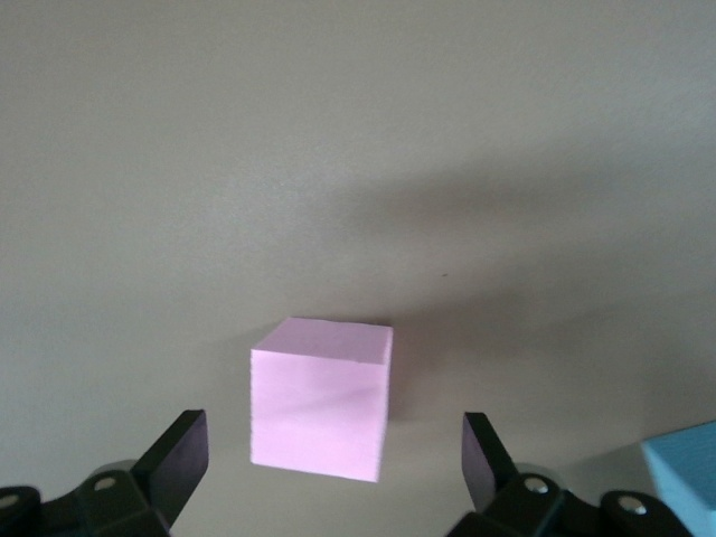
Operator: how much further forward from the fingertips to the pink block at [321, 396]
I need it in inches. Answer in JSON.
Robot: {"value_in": 1.5}
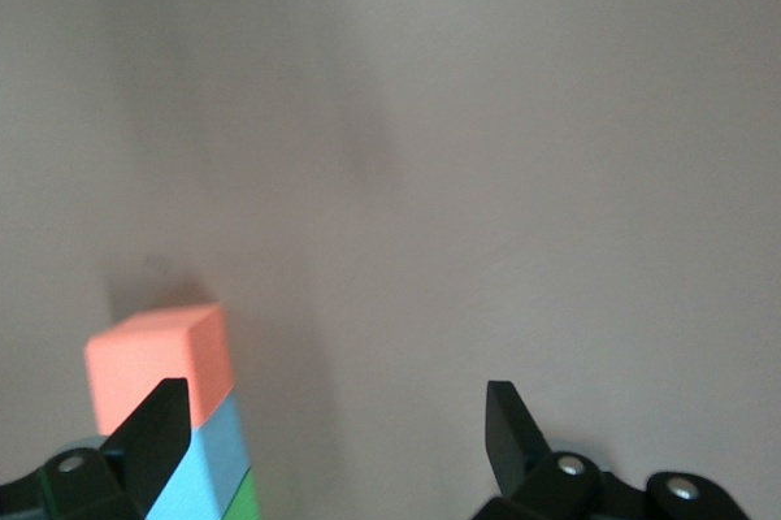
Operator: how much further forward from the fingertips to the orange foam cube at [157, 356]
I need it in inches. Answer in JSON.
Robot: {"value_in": 4.8}
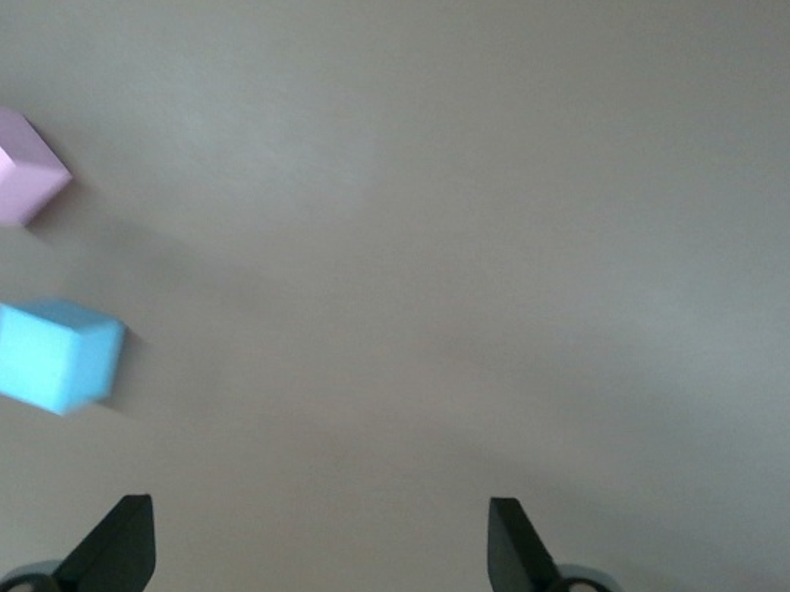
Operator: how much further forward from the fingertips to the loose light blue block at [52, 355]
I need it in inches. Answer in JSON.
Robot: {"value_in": 8.9}
